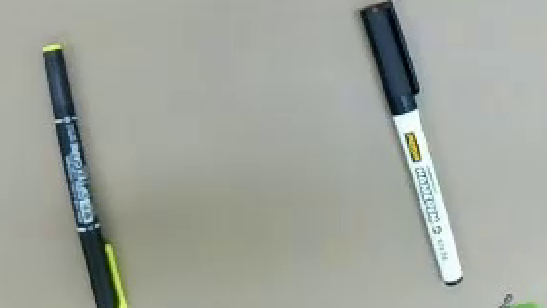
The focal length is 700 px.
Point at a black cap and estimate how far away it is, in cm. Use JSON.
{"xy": [388, 45], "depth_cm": 30.8}
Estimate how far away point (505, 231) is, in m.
0.328
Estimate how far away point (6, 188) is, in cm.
32.7
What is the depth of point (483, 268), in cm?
33.1
